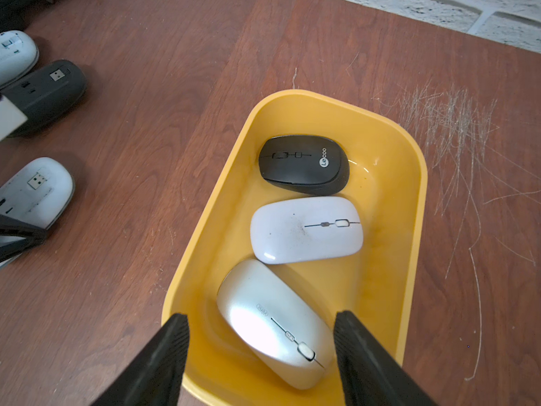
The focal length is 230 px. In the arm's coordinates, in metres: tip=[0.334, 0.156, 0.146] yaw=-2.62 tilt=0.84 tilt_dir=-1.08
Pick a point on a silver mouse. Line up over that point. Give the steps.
Silver mouse: at (274, 321)
Going straight down, the gripper lands at: (258, 309)
Offset right in the image ≈ 0.013 m
Offset up in the image ≈ -0.009 m
Image right, in the arm's axes = (cos(yaw), sin(yaw)) = (cos(-2.62), sin(-2.62)) = (-0.867, -0.498)
Image up, in the arm's axes = (-sin(yaw), cos(yaw)) = (0.498, -0.867)
Move = offset right * image right + offset up * image up = 0.013 * (-0.867, -0.498) + (-0.009) * (0.498, -0.867) = (-0.016, 0.001) m
Target = tip + move = (0.334, 0.156) + (-0.016, 0.001) = (0.318, 0.157) m
Distance to move = sqrt((-0.016)^2 + 0.001^2) = 0.016 m
Lined up to begin with (within 0.02 m)? 0.016 < 0.02, so yes
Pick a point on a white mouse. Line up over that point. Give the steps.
White mouse: at (305, 228)
Going straight down, the gripper lands at: (258, 309)
Offset right in the image ≈ 0.044 m
Offset up in the image ≈ 0.066 m
Image right, in the arm's axes = (cos(yaw), sin(yaw)) = (cos(-2.62), sin(-2.62)) = (-0.867, -0.498)
Image up, in the arm's axes = (-sin(yaw), cos(yaw)) = (0.498, -0.867)
Move = offset right * image right + offset up * image up = 0.044 * (-0.867, -0.498) + 0.066 * (0.498, -0.867) = (-0.005, -0.079) m
Target = tip + move = (0.334, 0.156) + (-0.005, -0.079) = (0.329, 0.077) m
Distance to move = sqrt((-0.005)^2 + (-0.079)^2) = 0.079 m
Lined up to begin with (within 0.02 m)? 0.079 >= 0.02, so no
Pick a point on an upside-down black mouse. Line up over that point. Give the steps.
Upside-down black mouse: at (45, 93)
Going straight down, the gripper lands at: (258, 309)
Offset right in the image ≈ -0.247 m
Offset up in the image ≈ 0.207 m
Image right, in the arm's axes = (cos(yaw), sin(yaw)) = (cos(-2.62), sin(-2.62)) = (-0.867, -0.498)
Image up, in the arm's axes = (-sin(yaw), cos(yaw)) = (0.498, -0.867)
Move = offset right * image right + offset up * image up = -0.247 * (-0.867, -0.498) + 0.207 * (0.498, -0.867) = (0.317, -0.056) m
Target = tip + move = (0.334, 0.156) + (0.317, -0.056) = (0.651, 0.100) m
Distance to move = sqrt(0.317^2 + (-0.056)^2) = 0.322 m
Lined up to begin with (within 0.02 m)? 0.322 >= 0.02, so no
